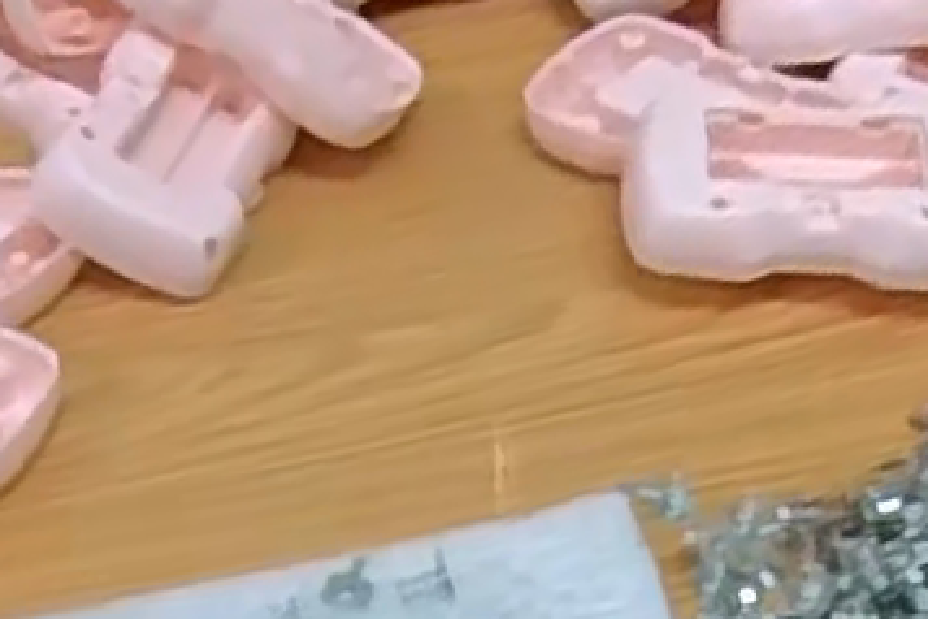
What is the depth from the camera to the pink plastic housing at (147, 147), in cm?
44.5
